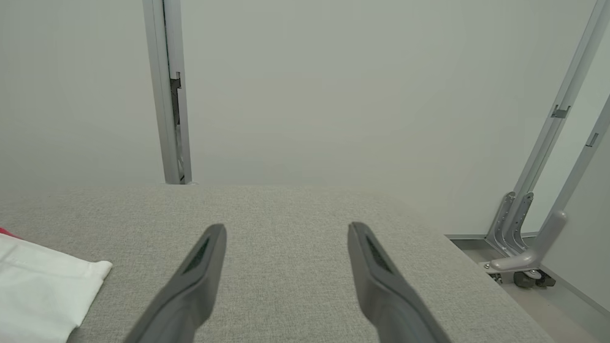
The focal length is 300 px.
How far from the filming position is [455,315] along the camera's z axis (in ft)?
0.906

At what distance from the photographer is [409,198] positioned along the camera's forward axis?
895 mm

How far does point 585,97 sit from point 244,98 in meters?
0.915

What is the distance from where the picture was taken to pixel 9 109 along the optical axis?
1.901 ft

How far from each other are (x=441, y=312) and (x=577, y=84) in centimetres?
90.3

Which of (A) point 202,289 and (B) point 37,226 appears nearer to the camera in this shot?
(A) point 202,289

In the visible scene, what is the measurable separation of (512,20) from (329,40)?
44.8cm

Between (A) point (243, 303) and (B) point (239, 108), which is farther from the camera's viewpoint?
(B) point (239, 108)

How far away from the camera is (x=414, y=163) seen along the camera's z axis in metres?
0.851

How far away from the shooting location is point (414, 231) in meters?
0.417

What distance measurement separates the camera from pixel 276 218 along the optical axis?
38.7cm

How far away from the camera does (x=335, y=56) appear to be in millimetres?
692

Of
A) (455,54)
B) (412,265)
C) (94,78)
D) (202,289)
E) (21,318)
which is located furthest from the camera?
(455,54)

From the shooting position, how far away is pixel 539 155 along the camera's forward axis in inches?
36.13

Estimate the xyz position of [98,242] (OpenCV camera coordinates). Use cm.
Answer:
(-21.3, 7.3, 29.0)

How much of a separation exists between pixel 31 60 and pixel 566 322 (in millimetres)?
1413

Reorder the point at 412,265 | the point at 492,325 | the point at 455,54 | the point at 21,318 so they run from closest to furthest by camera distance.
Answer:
1. the point at 21,318
2. the point at 492,325
3. the point at 412,265
4. the point at 455,54

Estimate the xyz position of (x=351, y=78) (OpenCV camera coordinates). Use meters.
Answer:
(0.105, -0.215, 0.719)

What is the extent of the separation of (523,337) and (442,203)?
70.3cm

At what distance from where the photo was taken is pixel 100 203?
1.205ft

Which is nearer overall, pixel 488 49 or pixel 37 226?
pixel 37 226

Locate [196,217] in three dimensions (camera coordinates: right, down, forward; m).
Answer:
(-0.135, 0.057, 0.362)

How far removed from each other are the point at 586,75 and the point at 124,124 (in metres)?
1.178
